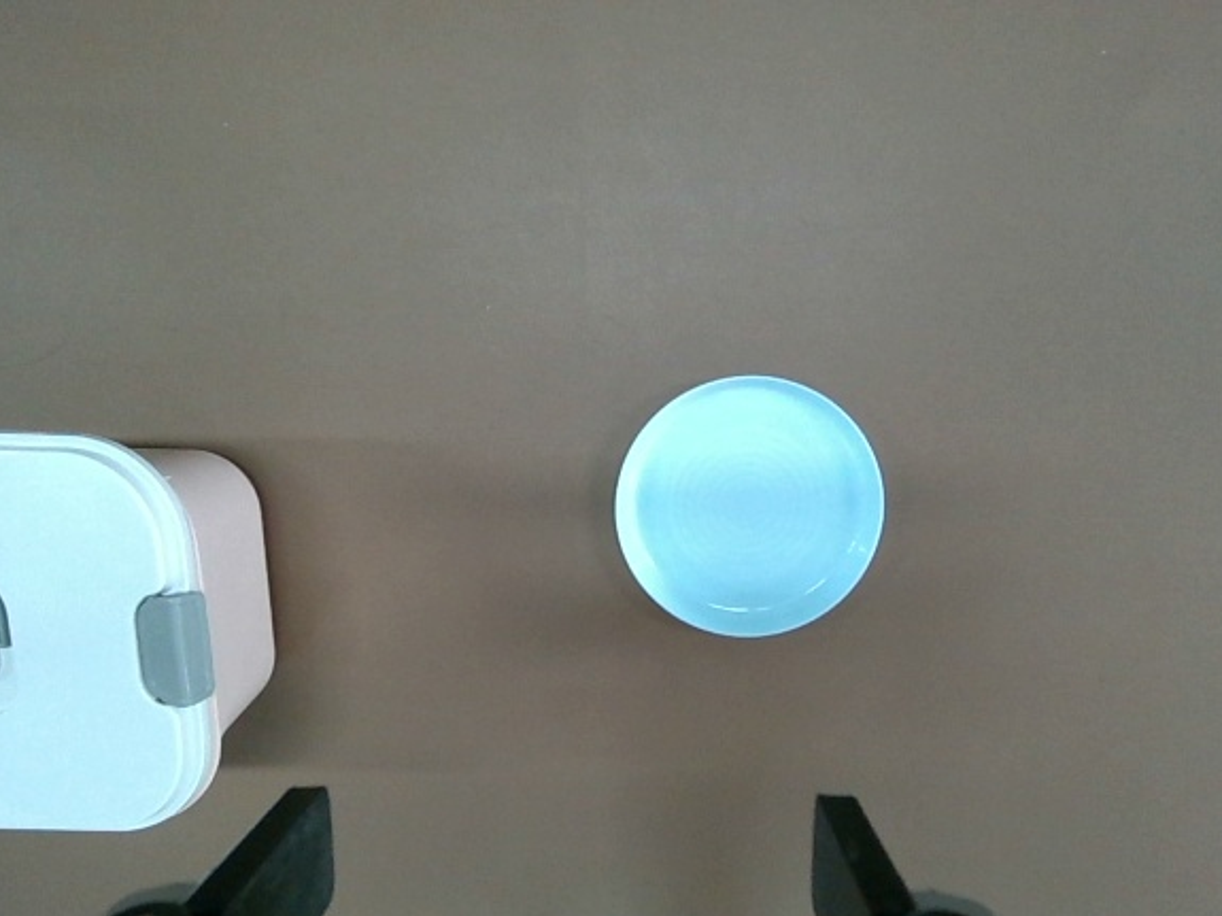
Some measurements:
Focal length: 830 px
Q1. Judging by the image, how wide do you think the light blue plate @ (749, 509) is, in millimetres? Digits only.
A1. 185

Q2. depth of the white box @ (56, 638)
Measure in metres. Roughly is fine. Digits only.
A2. 0.46

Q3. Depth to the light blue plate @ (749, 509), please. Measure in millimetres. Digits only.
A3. 583

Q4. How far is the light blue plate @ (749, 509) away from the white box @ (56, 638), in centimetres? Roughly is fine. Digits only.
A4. 43

